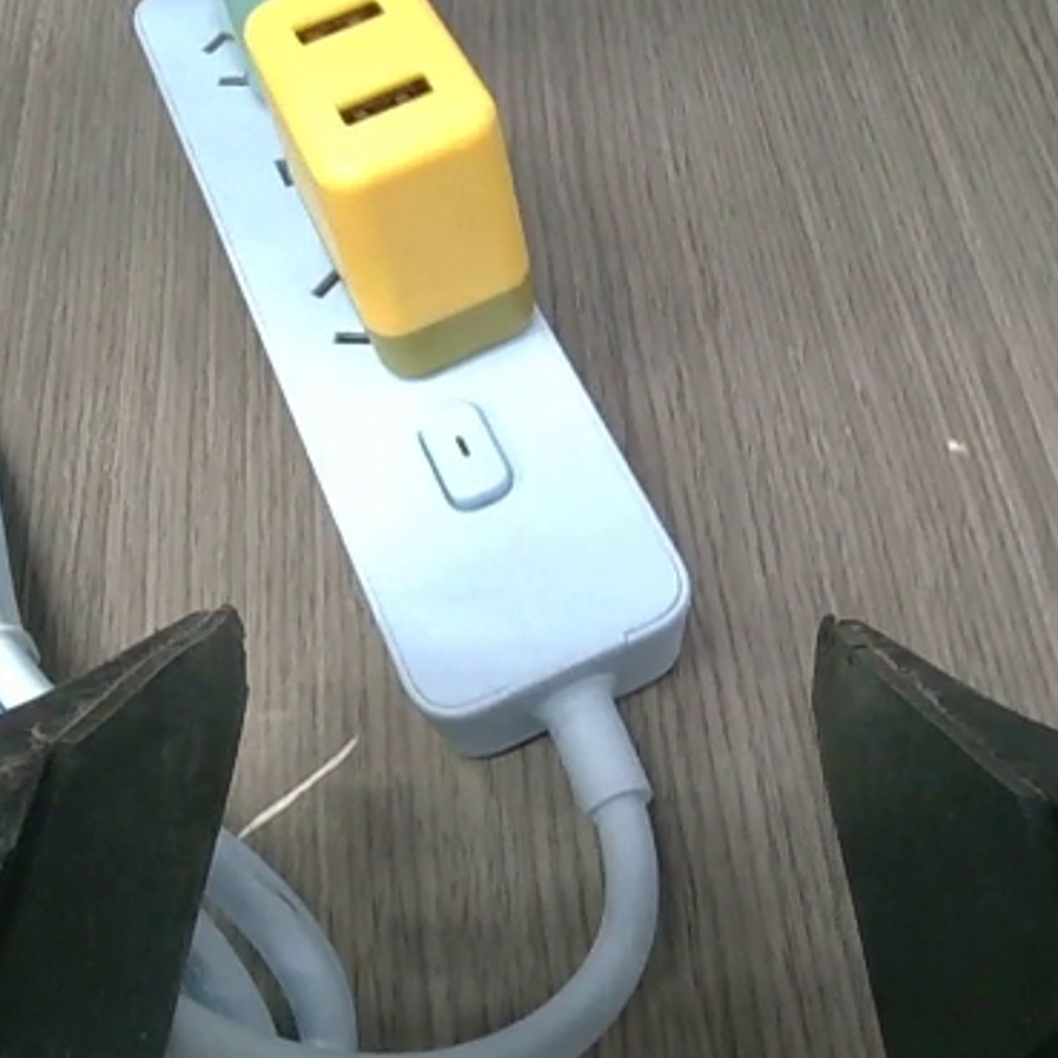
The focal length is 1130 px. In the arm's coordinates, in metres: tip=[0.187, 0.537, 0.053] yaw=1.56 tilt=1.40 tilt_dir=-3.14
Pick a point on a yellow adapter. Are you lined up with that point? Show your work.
Yellow adapter: at (385, 116)
Spot straight below the gripper: (523, 666)
Error right in the image ≈ -0.014 m
Error up in the image ≈ 0.056 m
Image right, in the arm's axes = (cos(yaw), sin(yaw)) = (cos(1.56), sin(1.56)) = (0.011, 1.000)
Image up, in the arm's axes = (-sin(yaw), cos(yaw)) = (-1.000, 0.011)
Move = error right × image right + error up × image up = -0.014 × (0.011, 1.000) + 0.056 × (-1.000, 0.011) = (-0.056, -0.013) m
Goal = tip + move = (0.187, 0.537) + (-0.056, -0.013) = (0.131, 0.524) m
Length of the move = √((-0.056)² + (-0.013)²) = 0.057 m
Lined up (within 0.02 m)? 0.057 ≥ 0.02, so no
